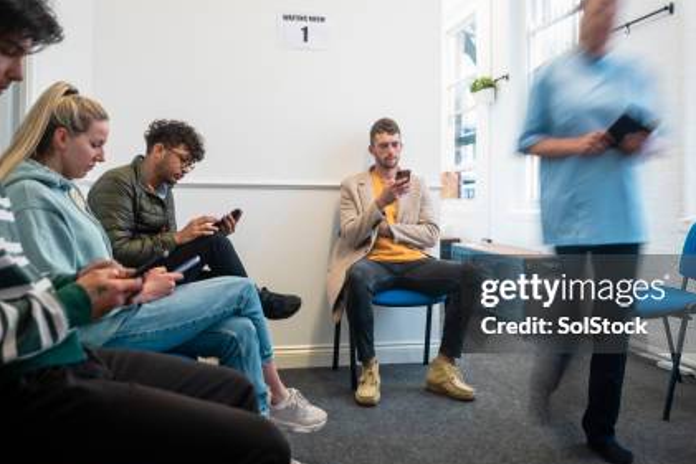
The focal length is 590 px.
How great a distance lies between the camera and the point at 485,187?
5.41 metres

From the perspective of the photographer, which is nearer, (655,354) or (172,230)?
(172,230)

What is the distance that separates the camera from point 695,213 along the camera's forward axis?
120 inches

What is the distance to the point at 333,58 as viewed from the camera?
121 inches

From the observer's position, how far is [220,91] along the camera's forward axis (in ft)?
9.86

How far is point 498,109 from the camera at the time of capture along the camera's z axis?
5.18m

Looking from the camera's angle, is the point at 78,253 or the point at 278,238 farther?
the point at 278,238

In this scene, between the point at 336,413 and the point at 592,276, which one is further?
the point at 336,413

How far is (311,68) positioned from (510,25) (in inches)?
101

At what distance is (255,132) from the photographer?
3.05 m

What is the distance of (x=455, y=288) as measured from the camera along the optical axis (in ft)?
9.02

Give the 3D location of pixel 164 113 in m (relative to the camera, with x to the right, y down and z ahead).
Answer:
(-0.92, -0.60, 2.97)

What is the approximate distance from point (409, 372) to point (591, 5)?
197cm

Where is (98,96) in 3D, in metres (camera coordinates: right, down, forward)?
(-1.22, -0.67, 2.91)

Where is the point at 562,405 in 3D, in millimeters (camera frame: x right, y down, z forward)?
(844, 677, 2333)

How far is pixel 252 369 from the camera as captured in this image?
66.9 inches

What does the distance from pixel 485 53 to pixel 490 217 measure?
1.55 m

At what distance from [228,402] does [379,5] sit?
247cm

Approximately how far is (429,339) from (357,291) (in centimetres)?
63

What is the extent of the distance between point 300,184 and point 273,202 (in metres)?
0.17

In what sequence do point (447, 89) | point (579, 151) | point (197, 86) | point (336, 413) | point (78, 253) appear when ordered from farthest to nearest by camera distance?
point (447, 89)
point (197, 86)
point (336, 413)
point (579, 151)
point (78, 253)

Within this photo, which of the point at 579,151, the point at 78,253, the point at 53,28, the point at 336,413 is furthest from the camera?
the point at 336,413

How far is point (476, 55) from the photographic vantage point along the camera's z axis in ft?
18.7
